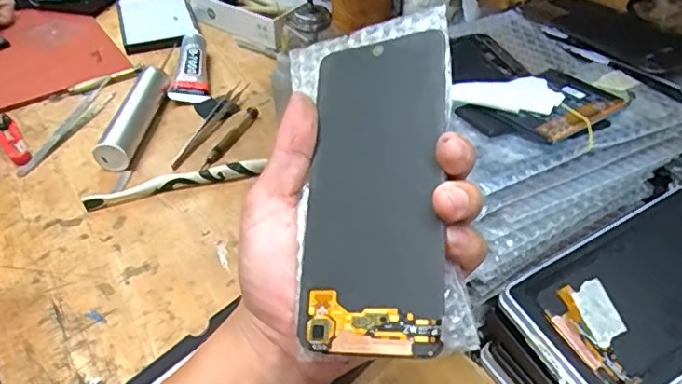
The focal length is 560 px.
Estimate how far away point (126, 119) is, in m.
0.569
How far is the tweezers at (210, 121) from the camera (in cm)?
59.8
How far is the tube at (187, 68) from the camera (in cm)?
65.5
